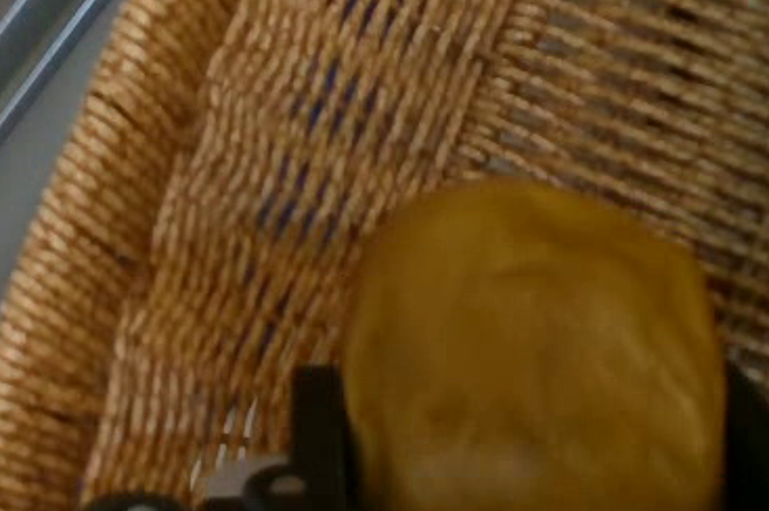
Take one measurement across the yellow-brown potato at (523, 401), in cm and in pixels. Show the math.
Actual size ≈ 4.7 cm
Edges: (346, 401), (726, 401)
Size in the image = 726 − 346 = 380 px
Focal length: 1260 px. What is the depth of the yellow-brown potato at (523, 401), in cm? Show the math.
Distance = focal length × actual size ÷ size in the image = 1260 × 4.7 ÷ 380 = 15.6 cm
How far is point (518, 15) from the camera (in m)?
0.238
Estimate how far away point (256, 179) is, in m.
0.226
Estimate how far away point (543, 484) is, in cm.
15.0
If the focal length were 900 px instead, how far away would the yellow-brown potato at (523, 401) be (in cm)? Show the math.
Distance = focal length × actual size ÷ size in the image = 900 × 4.7 ÷ 380 = 11.1 cm
